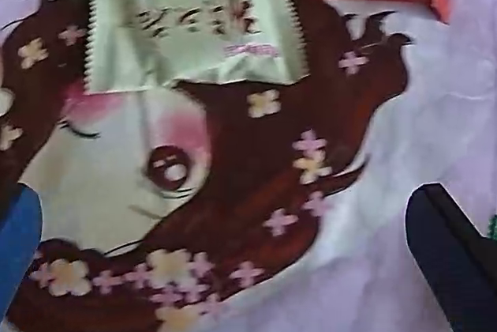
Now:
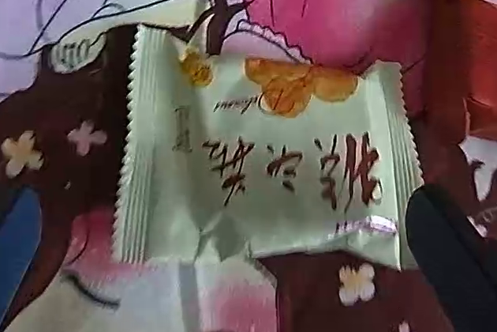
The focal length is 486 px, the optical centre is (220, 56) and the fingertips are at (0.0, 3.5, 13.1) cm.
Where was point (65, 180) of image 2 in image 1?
[59, 62]
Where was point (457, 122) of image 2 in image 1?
out of view
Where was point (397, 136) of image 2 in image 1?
[275, 0]
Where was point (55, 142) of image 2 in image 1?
[52, 41]
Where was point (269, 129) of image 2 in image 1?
out of view
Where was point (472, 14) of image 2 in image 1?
out of view
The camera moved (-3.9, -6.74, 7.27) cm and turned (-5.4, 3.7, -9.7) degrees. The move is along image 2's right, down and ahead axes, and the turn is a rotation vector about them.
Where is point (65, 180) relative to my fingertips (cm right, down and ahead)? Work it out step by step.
Match in image 1: (59, 62)
Lens distortion: large, but it mostly cancels out here
Corrected for the turn = (59, 62) rotated by (5.4, -3.7, 9.7) degrees = (28, -15)
Shift in y = -15 − 180 = -195 px
Pixels from centre = -15 − 56 = -71 px
Depth = (focal length × move down − pixels from centre × move ahead) ÷ shift = (486 × (-6.74) − (-71) × 7.27) ÷ (-195) = (-3275.64 − (-516.17)) ÷ (-195) = -2759.47 ÷ (-195) = 14.2 cm
Right of the camera ≈ -4.8 cm
Down from the camera ≈ 3.8 cm
From the fingertips = (right, down, depth) − fingertips = (-4.8, 3.8, 14.2) − (0.0, 3.5, 13.1) = (-4.8, 0.3, 1.1) cm
If I closed now, would that point be between the fingertips? maybe
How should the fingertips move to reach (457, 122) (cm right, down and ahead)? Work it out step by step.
Match in image 1: out of view, so can't triangulate
Estimated depth ≈ 14.1 cm
Right of the camera ≈ 7.6 cm
Down from the camera ≈ 2.1 cm
From the fingertips = (right, down, depth) − fingertips = (7.6, 2.1, 14.1) − (0.0, 3.5, 13.1) = (7.6, -1.4, 1.0) cm
If I closed now, would that point be between the fingertips? no
